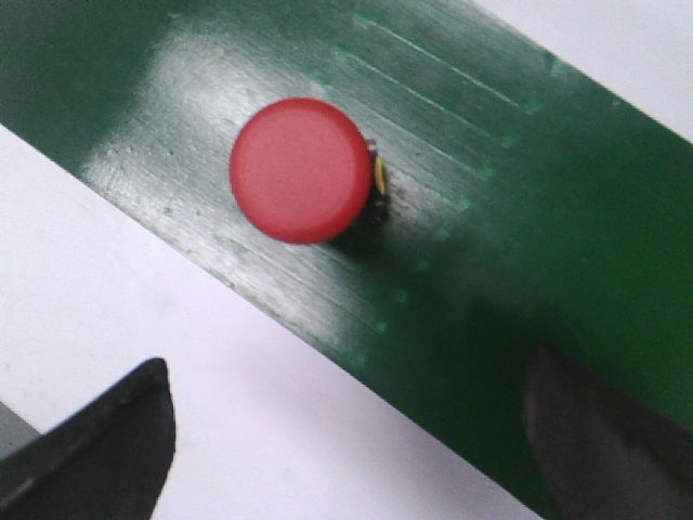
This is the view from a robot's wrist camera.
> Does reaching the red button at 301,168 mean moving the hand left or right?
left
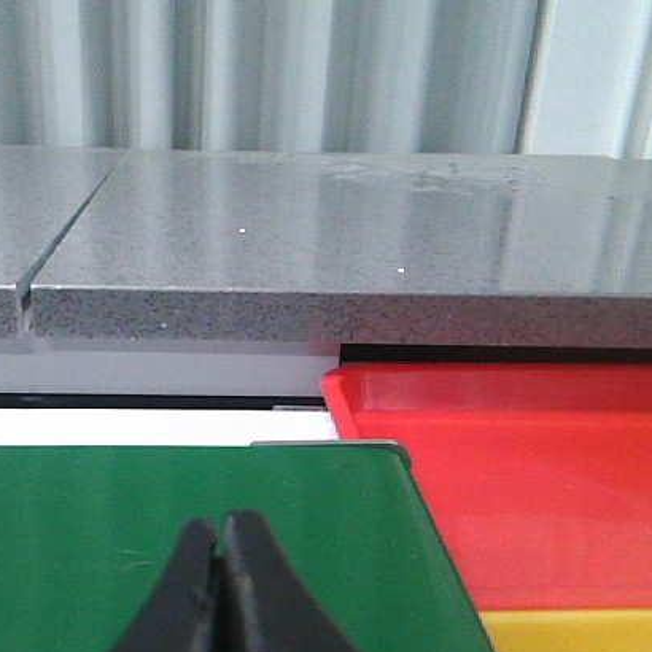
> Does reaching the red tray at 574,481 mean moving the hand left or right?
right
